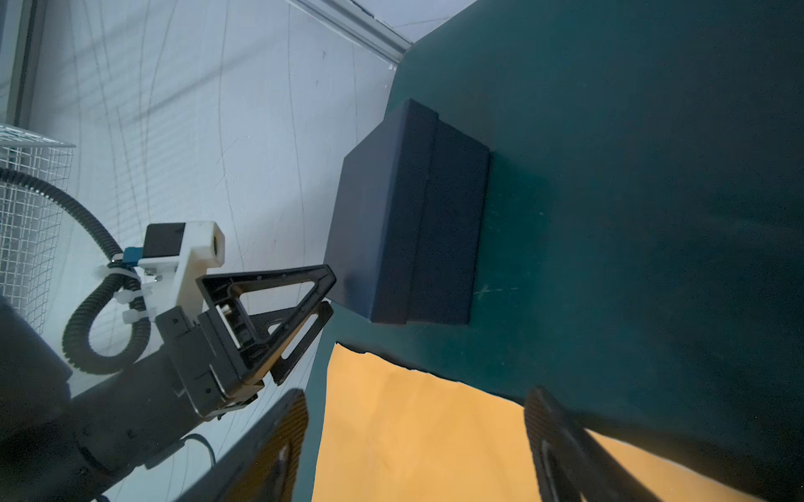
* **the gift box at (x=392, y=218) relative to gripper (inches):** left 0.4, up 1.0, forward 4.0
